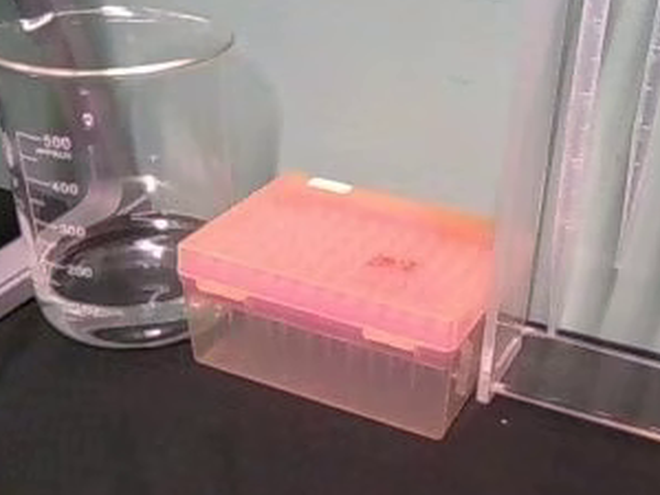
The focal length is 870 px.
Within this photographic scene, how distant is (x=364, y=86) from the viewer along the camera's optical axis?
0.38 metres

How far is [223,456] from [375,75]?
171 millimetres

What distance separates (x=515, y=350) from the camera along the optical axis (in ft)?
1.18

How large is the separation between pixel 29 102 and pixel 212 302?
9.3cm

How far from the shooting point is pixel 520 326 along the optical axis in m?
0.37

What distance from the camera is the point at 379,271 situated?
327 millimetres

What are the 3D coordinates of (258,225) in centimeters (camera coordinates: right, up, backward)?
(-2.8, 0.8, -35.6)

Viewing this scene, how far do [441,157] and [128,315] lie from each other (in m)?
0.15

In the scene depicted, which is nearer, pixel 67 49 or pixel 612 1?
pixel 612 1

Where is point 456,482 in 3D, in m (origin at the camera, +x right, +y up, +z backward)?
(0.044, -0.083, -0.296)

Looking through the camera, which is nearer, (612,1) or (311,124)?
(612,1)

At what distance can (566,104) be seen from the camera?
336 millimetres

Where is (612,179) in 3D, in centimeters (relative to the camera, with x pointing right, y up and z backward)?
(11.3, 2.8, -34.0)

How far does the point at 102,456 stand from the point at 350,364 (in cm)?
9.3

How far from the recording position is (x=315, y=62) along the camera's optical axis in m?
0.39

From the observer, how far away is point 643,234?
344 millimetres

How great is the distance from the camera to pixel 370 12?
366mm

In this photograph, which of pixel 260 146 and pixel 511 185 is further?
pixel 260 146

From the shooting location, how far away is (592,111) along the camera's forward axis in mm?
332

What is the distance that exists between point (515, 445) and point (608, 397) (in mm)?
51

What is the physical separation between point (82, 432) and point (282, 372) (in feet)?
0.25
